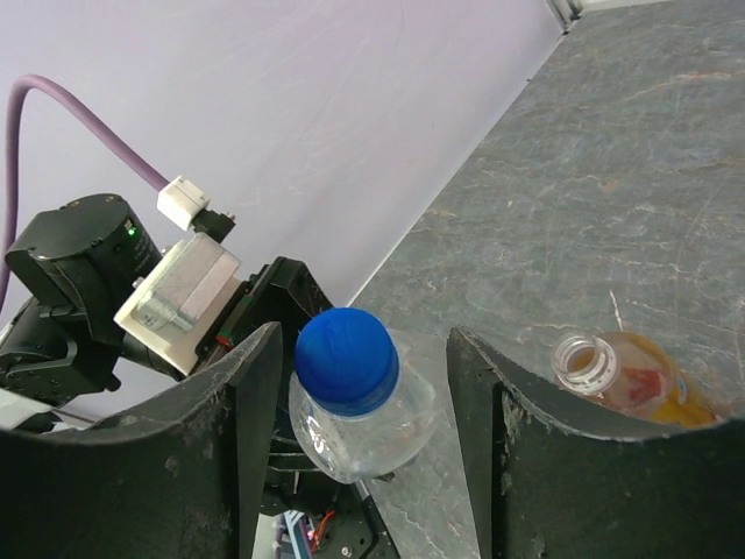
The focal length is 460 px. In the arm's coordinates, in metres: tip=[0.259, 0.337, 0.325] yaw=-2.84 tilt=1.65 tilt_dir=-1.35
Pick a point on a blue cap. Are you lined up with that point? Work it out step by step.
Blue cap: at (345, 349)
Where the gripper would land, going straight down: (671, 541)
Error right in the image ~ 0.004 m
Error up in the image ~ -0.015 m (measured parallel to the ground, though from here the point appears above the landing spot)
Image right, in the arm's axes = (cos(yaw), sin(yaw)) = (cos(-2.84), sin(-2.84)) = (-0.955, -0.297)
Image up, in the arm's axes = (-sin(yaw), cos(yaw)) = (0.297, -0.955)
Move = error right * image right + error up * image up = 0.004 * (-0.955, -0.297) + (-0.015) * (0.297, -0.955) = (-0.008, 0.013) m
New position = tip + move = (0.259, 0.337) + (-0.008, 0.013) = (0.251, 0.350) m
Distance to move = sqrt((-0.008)**2 + 0.013**2) = 0.015 m
Lined up (within 0.02 m)? 0.015 < 0.02, so yes
